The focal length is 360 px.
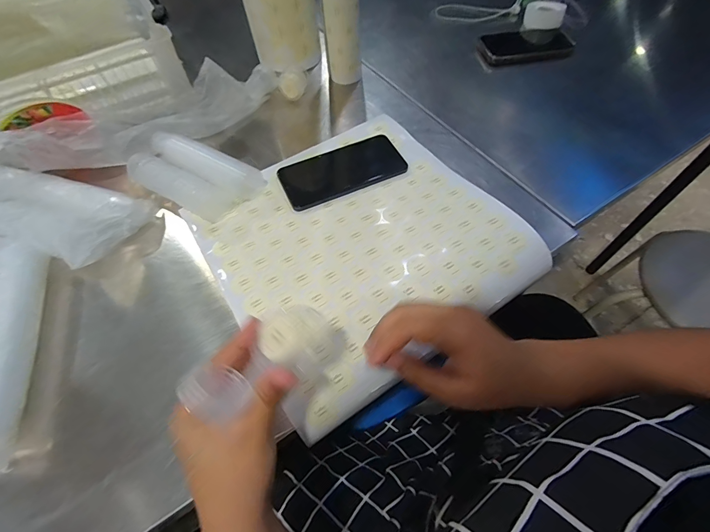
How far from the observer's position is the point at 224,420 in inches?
8.36

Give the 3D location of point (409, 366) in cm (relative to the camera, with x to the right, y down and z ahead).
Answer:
(3.9, 7.2, 25.4)

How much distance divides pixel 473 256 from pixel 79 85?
1.761ft

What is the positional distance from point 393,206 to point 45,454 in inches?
16.91

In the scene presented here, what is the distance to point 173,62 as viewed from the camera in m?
0.495

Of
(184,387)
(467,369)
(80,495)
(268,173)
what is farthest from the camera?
(268,173)

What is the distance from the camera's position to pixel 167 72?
0.500 meters

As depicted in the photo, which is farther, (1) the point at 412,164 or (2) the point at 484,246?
(1) the point at 412,164

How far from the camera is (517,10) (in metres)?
0.672

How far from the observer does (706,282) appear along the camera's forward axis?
715mm

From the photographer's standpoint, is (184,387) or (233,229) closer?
(184,387)

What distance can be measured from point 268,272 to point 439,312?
0.679 ft

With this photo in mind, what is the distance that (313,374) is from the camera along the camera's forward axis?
325mm

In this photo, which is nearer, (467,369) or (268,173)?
(467,369)

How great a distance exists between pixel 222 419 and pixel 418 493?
29.0 cm

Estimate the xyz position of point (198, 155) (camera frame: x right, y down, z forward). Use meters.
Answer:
(-0.201, -0.142, 0.460)

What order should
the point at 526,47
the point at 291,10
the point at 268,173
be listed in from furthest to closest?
the point at 526,47
the point at 291,10
the point at 268,173

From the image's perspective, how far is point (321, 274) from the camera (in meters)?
0.384

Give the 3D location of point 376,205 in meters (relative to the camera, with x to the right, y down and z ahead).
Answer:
(0.026, -0.075, 0.438)

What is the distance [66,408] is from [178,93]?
1.413 ft

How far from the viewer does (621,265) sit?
100.9 cm

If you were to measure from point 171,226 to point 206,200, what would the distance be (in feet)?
0.207

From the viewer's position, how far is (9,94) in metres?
0.428
